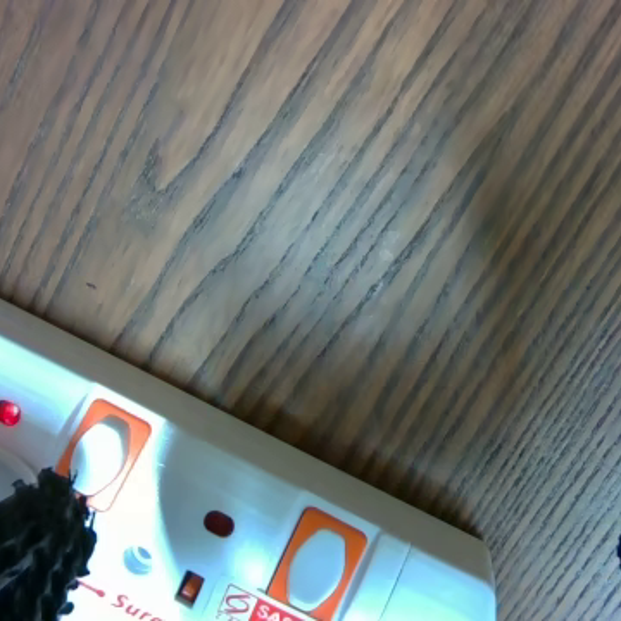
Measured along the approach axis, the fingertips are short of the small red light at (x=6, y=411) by 0.031 m.
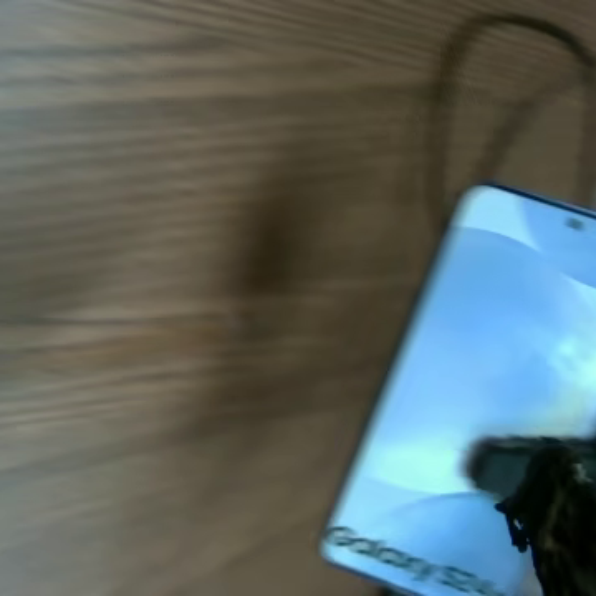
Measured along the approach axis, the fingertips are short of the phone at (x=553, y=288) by 0.085 m.
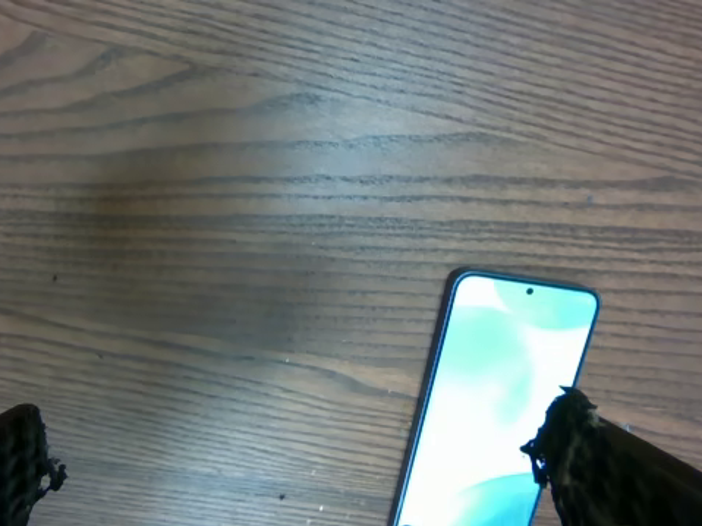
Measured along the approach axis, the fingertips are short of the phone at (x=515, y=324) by 0.122 m.
